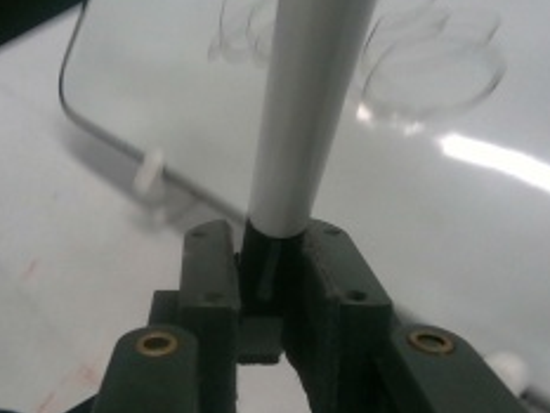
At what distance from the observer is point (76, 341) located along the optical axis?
216 millimetres

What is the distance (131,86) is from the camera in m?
0.270

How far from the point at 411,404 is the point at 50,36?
0.495 m

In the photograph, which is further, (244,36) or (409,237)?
(244,36)

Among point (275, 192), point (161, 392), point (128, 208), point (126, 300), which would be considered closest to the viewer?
point (161, 392)

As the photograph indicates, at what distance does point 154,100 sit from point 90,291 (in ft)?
0.330

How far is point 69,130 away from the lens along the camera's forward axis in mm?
343

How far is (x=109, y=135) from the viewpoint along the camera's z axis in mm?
273

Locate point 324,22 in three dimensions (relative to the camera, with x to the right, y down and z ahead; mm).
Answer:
(6, -21, 62)

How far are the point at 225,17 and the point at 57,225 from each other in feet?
0.467

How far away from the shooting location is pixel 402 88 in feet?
0.611

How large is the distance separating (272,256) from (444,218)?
0.094 metres

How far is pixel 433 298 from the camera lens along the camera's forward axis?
16.7 centimetres

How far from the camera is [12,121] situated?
365mm

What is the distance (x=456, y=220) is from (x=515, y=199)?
1.7 cm

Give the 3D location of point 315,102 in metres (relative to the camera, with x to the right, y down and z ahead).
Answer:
(0.005, -0.014, 0.071)

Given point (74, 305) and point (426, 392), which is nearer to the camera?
point (426, 392)

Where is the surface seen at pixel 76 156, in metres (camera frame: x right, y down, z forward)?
(-0.128, -0.032, 0.320)

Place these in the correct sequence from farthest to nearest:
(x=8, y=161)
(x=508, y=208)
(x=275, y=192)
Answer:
(x=8, y=161), (x=508, y=208), (x=275, y=192)

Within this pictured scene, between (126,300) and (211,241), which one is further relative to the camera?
(126,300)

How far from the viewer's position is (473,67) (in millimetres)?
174

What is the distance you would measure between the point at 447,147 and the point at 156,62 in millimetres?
156

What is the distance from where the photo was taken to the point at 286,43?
2.59 inches
